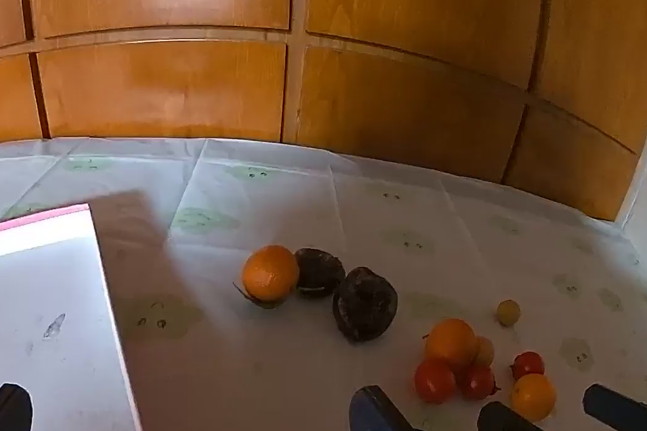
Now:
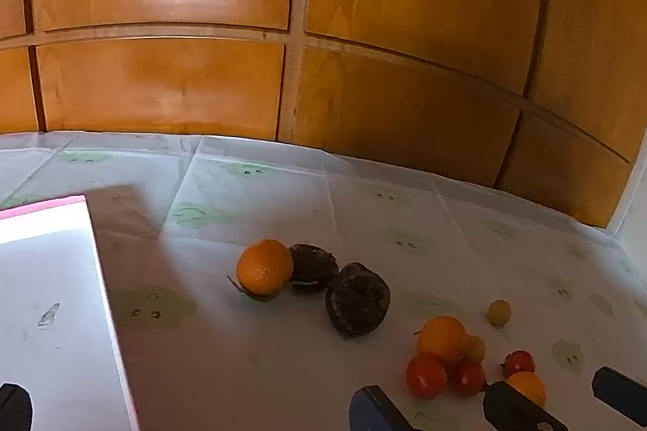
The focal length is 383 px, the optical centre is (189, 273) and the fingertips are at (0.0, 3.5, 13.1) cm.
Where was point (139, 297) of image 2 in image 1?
[144, 306]
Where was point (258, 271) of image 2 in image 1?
[264, 277]
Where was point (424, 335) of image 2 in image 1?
[432, 339]
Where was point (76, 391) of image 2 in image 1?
[81, 402]
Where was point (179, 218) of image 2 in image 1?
[184, 224]
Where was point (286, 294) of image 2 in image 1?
[292, 300]
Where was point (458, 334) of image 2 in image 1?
[467, 336]
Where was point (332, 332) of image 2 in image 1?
[339, 338]
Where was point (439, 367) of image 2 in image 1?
[447, 371]
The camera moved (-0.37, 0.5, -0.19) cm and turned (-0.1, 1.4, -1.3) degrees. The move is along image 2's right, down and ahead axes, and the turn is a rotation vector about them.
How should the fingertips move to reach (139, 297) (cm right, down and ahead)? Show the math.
Same point in image 1: (144, 306)
Lens distortion: small
Corrected for the turn = (144, 306) rotated by (0.1, -1.4, 1.3) degrees = (134, 304)
Shift in y = 304 - 297 = 7 px, too small to triangulate
Estimated depth ≈ 27.5 cm
Right of the camera = (x - centre x) * depth / focal length = (139 - 189) * 27.5 / 383 = -3.6 cm
Down from the camera = (y - centre y) * depth / focal length = (297 - 273) * 27.5 / 383 = 1.7 cm
From the fingertips = (right, down, depth) - fingertips = (-3.6, 1.7, 27.5) - (0.0, 3.5, 13.1) = (-3.6, -1.8, 14.4) cm
Would closing now pinch that exact spot? no
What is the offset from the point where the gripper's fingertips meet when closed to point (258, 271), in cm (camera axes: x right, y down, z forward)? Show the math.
Same point in image 1: (264, 277)
Lens distortion: small
Corrected for the turn = (264, 277) rotated by (0.1, -1.4, 1.3) degrees = (254, 278)
Shift in y = 278 - 271 = 7 px, too small to triangulate
Estimated depth ≈ 25.6 cm
Right of the camera = (x - centre x) * depth / focal length = (258 - 189) * 25.6 / 383 = 4.6 cm
Down from the camera = (y - centre y) * depth / focal length = (271 - 273) * 25.6 / 383 = -0.1 cm
From the fingertips = (right, down, depth) - fingertips = (4.6, -0.1, 25.6) - (0.0, 3.5, 13.1) = (4.6, -3.6, 12.5) cm
Would closing now pinch that exact spot? no
